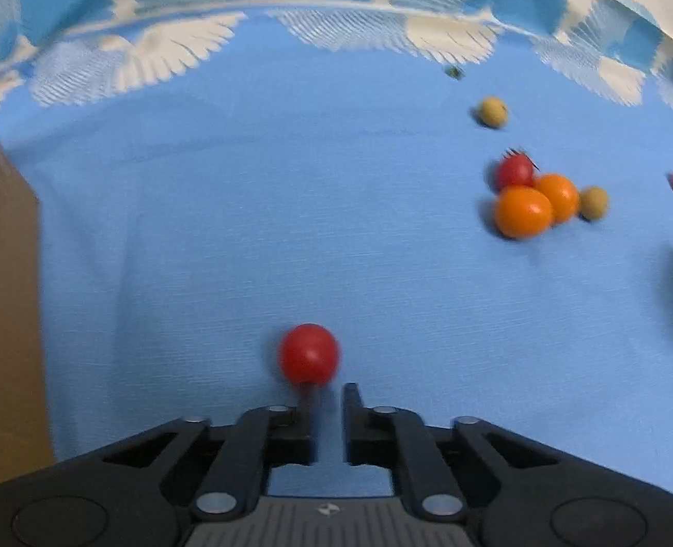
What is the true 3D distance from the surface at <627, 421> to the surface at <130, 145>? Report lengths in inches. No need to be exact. About 16in, straight-line.
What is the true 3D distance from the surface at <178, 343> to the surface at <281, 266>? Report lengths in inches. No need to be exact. About 3in, straight-line.
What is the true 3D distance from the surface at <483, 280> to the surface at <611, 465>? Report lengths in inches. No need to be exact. About 6in, straight-line.
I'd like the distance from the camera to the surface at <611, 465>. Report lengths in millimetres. Depth: 165mm.
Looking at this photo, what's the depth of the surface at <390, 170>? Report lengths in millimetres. Roughly 254mm.
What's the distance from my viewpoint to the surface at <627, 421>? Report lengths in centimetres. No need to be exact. Its depth is about 18cm.
